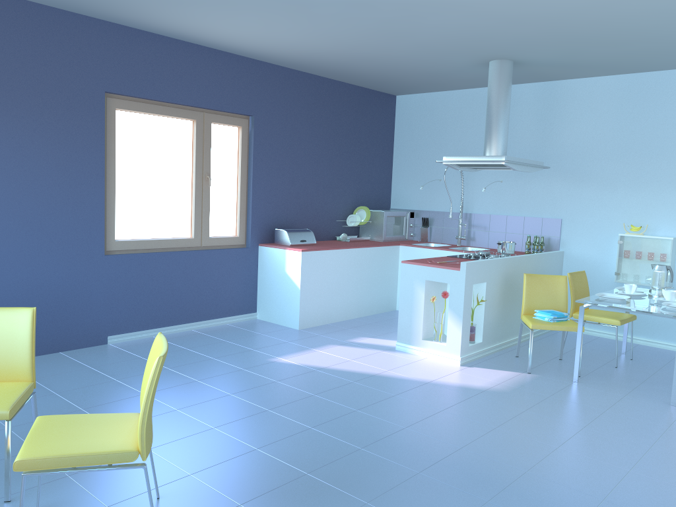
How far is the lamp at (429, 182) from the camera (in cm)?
668.6
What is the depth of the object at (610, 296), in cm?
436.6
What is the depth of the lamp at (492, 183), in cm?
618.1
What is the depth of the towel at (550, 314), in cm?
455.7
